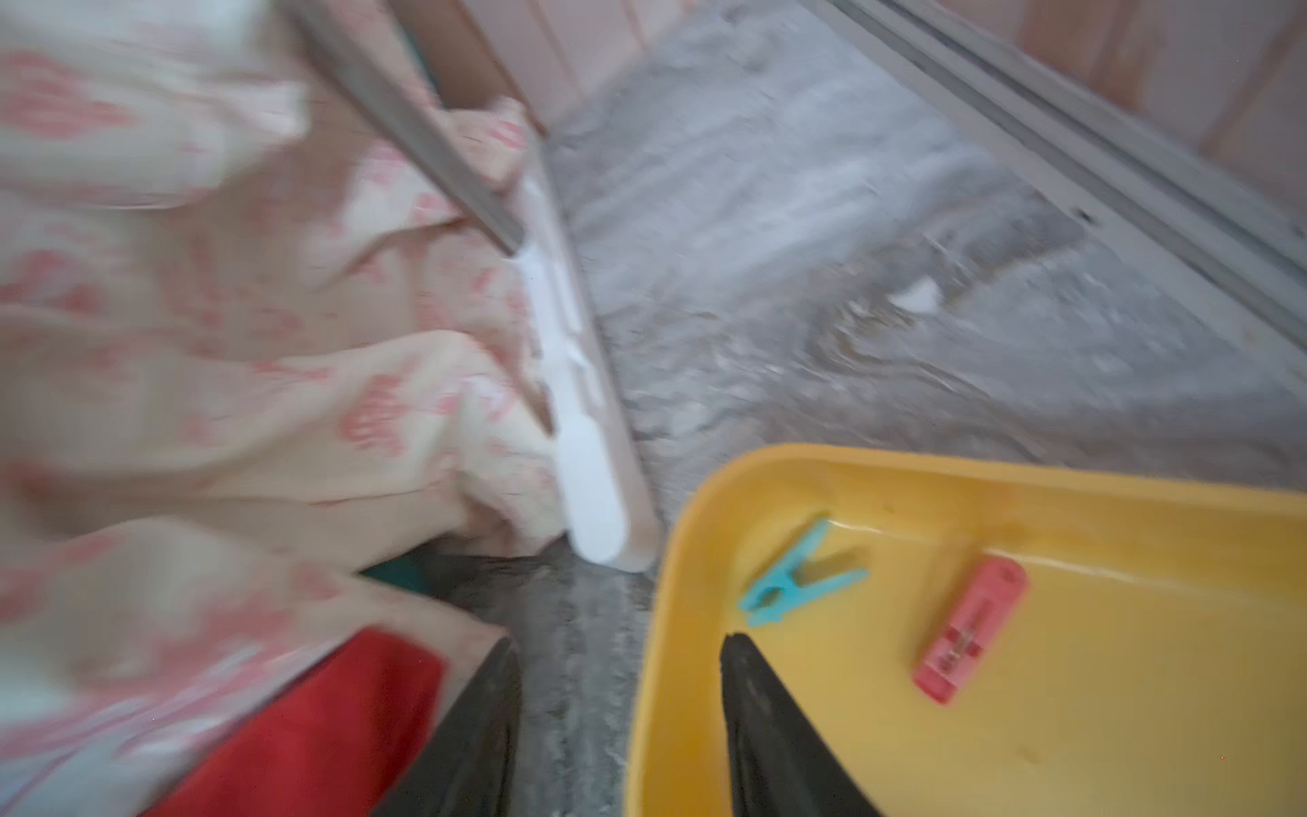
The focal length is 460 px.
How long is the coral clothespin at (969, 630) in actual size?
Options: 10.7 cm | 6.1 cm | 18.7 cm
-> 6.1 cm
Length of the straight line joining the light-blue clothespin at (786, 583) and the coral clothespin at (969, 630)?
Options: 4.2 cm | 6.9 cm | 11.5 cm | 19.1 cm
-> 6.9 cm
